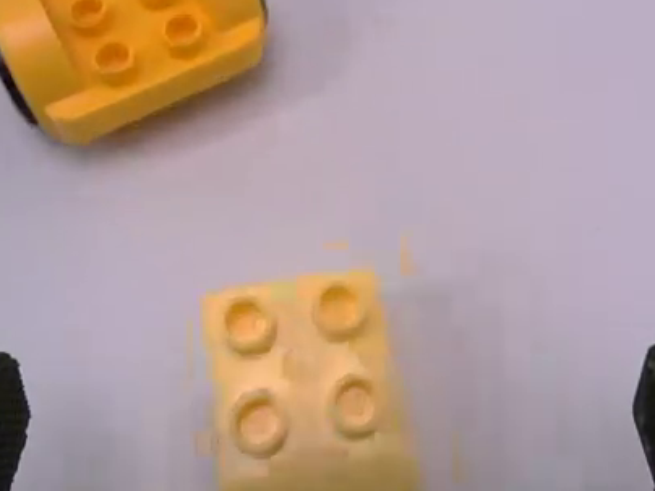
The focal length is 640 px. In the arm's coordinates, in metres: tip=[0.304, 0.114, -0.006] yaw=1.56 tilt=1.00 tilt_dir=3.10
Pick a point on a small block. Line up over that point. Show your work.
Small block: at (310, 488)
Going straight down, the gripper lands at: (327, 395)
Offset right in the picture ~ -0.002 m
Offset up in the picture ~ -0.013 m
Picture right, in the arm's axes = (cos(yaw), sin(yaw)) = (cos(1.56), sin(1.56)) = (0.011, 1.000)
Picture up, in the arm's axes = (-sin(yaw), cos(yaw)) = (-1.000, 0.011)
Move = offset right * picture right + offset up * picture up = -0.002 * (0.011, 1.000) + (-0.013) * (-1.000, 0.011) = (0.013, -0.002) m
New position = tip + move = (0.304, 0.114) + (0.013, -0.002) = (0.317, 0.112) m
Distance to move = sqrt(0.013**2 + (-0.002)**2) = 0.013 m
Already lined up (within 0.02 m)? 0.013 < 0.02, so yes
